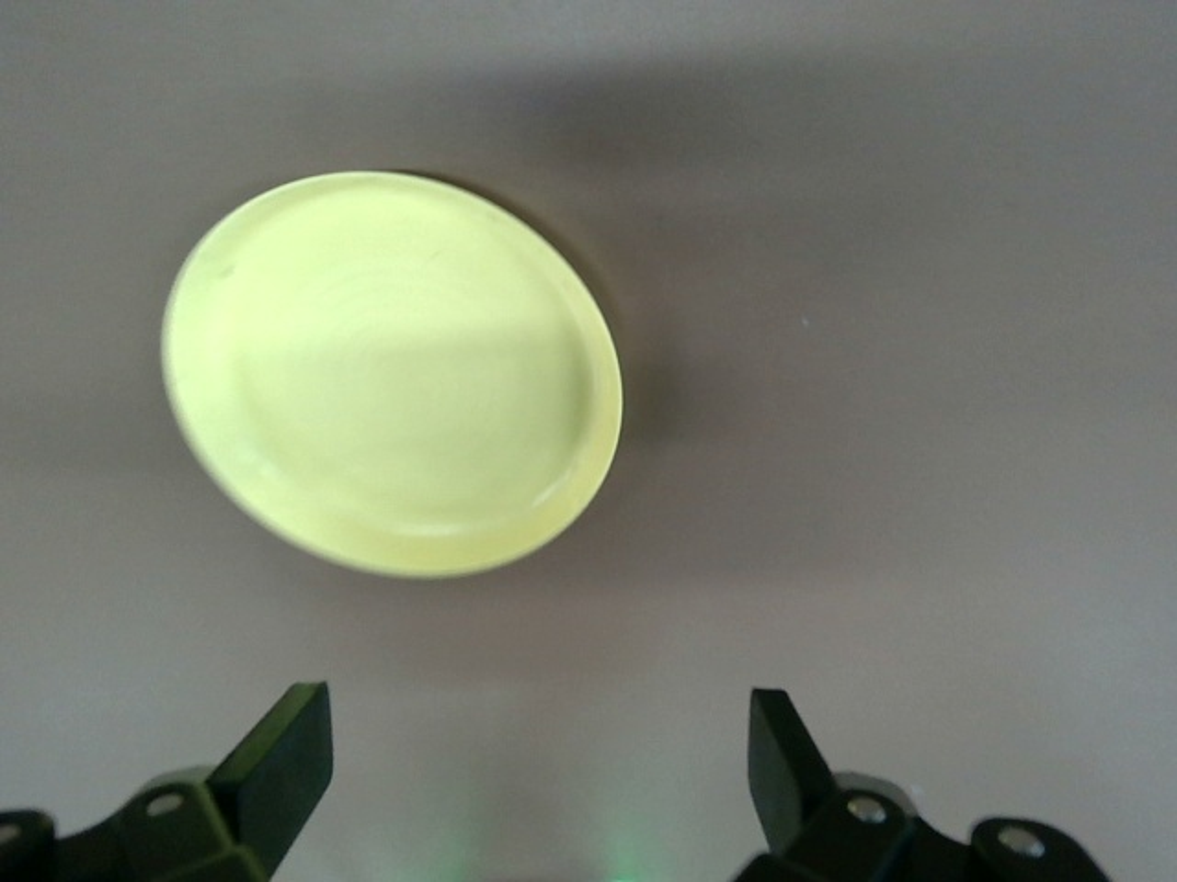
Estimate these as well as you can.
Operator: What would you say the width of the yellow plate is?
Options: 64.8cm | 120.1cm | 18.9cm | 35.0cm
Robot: 18.9cm
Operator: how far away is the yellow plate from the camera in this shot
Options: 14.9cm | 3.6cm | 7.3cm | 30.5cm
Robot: 30.5cm
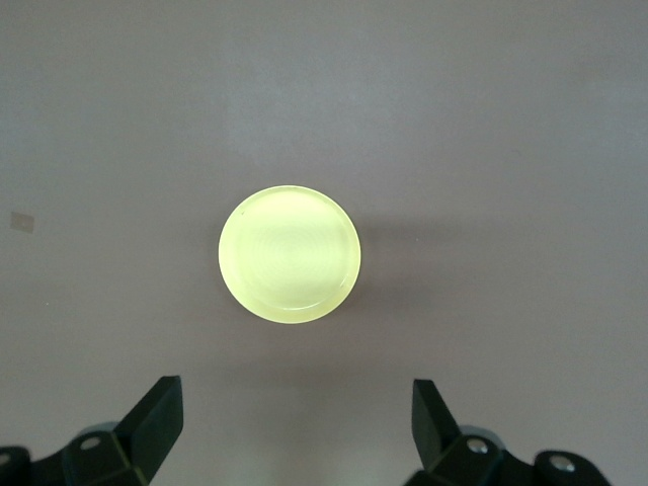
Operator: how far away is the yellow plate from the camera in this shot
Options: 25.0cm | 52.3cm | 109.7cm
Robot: 52.3cm
